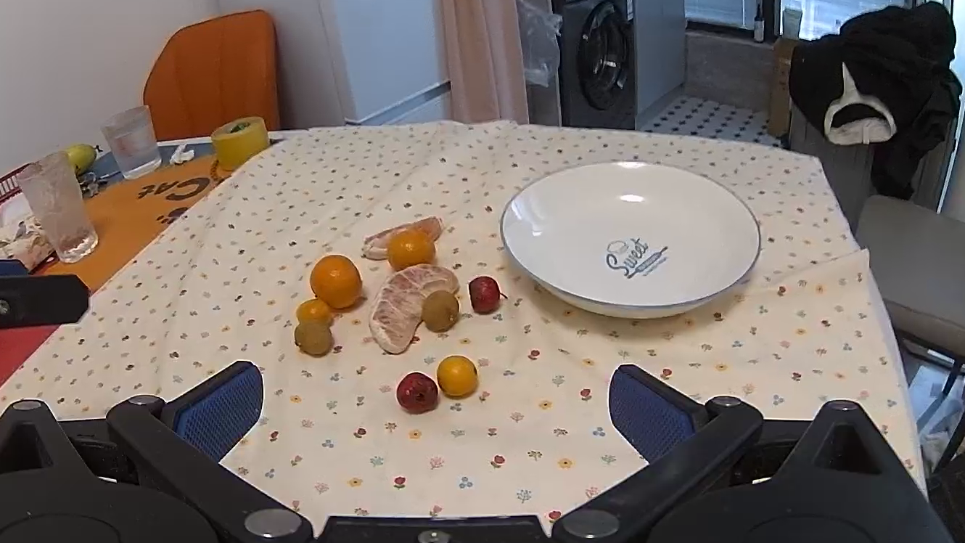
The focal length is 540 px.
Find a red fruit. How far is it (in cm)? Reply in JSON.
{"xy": [416, 388], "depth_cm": 31.6}
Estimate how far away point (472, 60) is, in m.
1.388
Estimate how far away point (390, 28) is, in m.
1.220
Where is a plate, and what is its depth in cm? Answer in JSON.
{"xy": [621, 238], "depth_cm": 43.4}
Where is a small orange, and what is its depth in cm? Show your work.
Pixel: (335, 280)
Edge pixels: (317, 262), (356, 301)
Apparent size = √((356 − 317)² + (301 − 262)²) = 55 px
Real size ≈ 4.2 cm
Depth = focal length × real size ÷ apparent size = 540 × 4.2 ÷ 55 = 41.2 cm
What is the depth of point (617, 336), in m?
0.352
